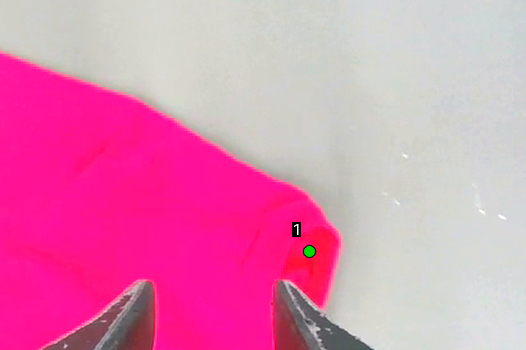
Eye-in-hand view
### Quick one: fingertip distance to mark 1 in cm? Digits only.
14.9

